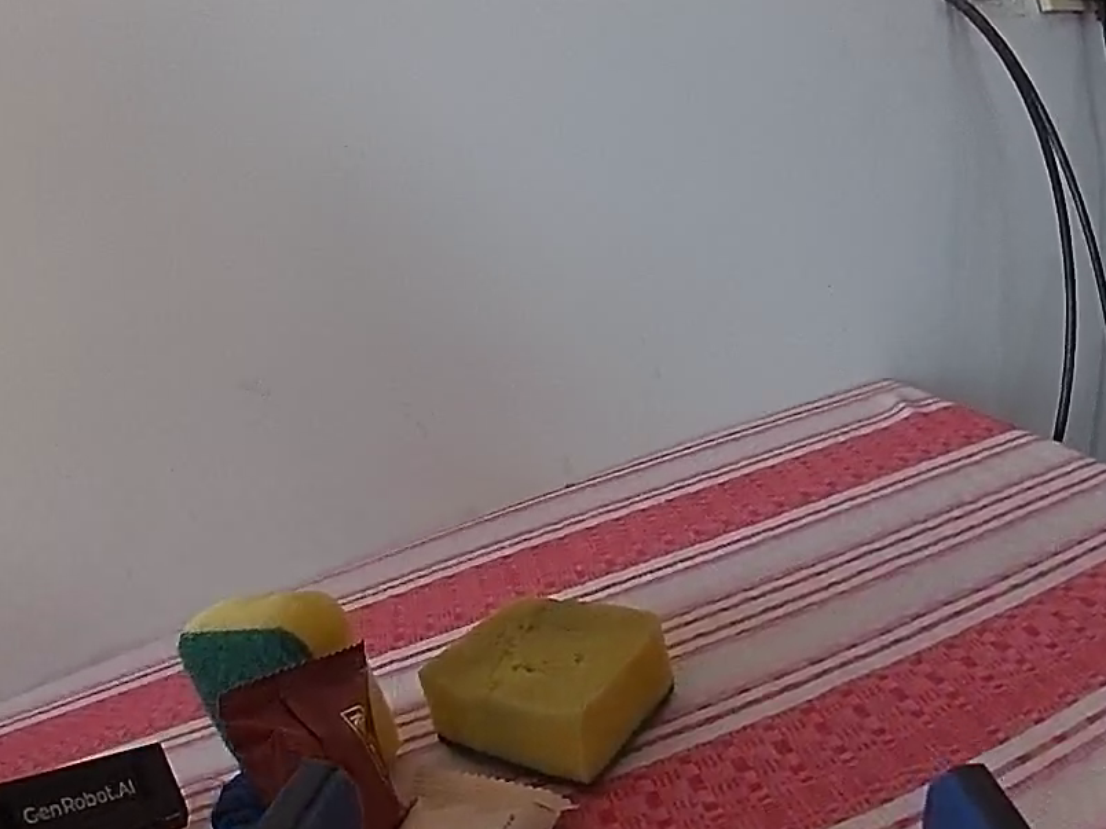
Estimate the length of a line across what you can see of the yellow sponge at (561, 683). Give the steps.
True size: about 7.1 cm
Edges: (442, 652), (653, 708)
Apparent size = sqrt((653 - 442)^2 + (708 - 652)^2) = 218 px
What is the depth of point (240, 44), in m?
0.324
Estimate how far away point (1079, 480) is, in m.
0.338
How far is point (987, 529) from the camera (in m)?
0.321
